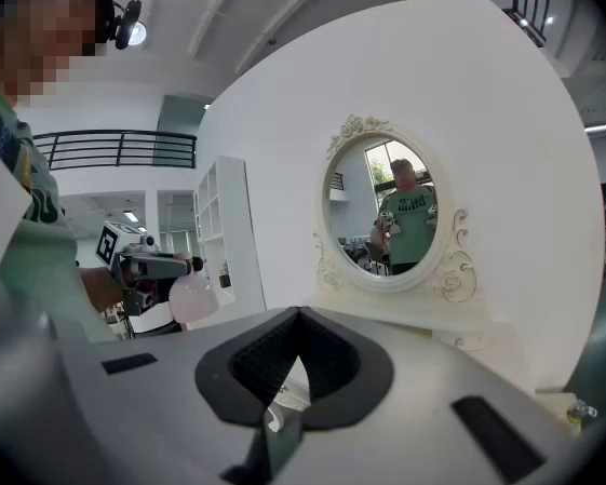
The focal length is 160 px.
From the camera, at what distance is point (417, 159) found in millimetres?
459

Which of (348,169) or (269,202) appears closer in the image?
(348,169)

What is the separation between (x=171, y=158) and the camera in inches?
105.76

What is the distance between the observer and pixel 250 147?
4.018 feet

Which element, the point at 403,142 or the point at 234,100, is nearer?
the point at 403,142

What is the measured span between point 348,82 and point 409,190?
55.7cm

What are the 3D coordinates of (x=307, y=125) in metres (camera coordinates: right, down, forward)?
(0.028, -0.630, 0.758)

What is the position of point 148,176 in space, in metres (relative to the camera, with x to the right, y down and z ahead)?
(-2.975, -1.223, 2.242)

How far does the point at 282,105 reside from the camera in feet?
2.854

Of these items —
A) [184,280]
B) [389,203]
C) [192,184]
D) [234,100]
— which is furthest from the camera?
[192,184]

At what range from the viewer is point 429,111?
14.43 inches

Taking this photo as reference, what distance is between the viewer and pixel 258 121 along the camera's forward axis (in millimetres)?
1092

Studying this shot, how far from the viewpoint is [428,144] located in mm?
400

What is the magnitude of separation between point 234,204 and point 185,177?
8.593 feet

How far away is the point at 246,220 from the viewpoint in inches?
51.11

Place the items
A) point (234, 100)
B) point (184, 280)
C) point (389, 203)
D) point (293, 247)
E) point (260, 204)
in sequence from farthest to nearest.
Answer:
point (234, 100)
point (260, 204)
point (293, 247)
point (389, 203)
point (184, 280)

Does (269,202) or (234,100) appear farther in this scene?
(234,100)

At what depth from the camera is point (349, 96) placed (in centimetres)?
54.5

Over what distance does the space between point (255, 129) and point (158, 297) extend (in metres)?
1.384

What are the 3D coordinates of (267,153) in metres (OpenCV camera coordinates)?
(-0.255, -0.637, 1.057)

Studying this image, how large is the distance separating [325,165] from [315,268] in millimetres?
518

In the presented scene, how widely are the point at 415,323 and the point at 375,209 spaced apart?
1.548 ft

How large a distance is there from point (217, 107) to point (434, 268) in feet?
10.029
